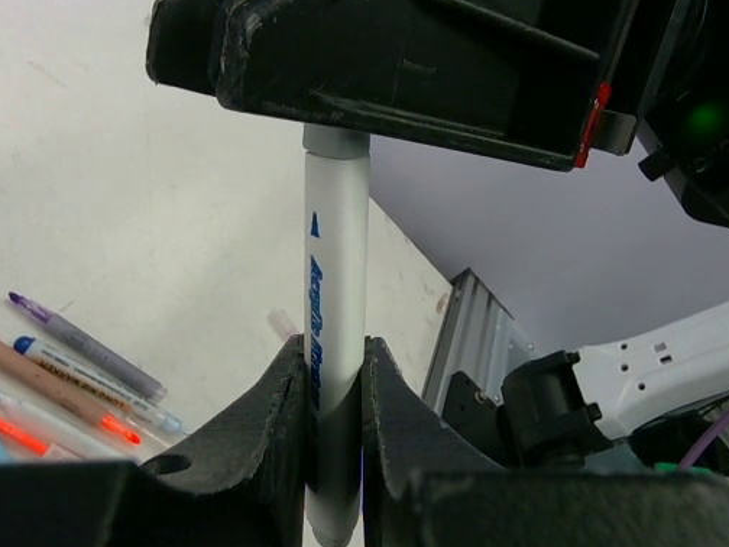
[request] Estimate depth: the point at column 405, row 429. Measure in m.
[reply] That's 0.087 meters.
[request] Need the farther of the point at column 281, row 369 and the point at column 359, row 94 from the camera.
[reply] The farther one is the point at column 281, row 369.
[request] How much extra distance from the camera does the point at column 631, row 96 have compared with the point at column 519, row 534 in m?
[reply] The point at column 631, row 96 is 0.088 meters farther back.
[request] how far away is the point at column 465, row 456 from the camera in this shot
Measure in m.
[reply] Maybe 0.076 meters.
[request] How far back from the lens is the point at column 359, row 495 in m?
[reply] It's 0.126 meters away.
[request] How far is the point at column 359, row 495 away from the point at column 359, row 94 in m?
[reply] About 0.085 meters.
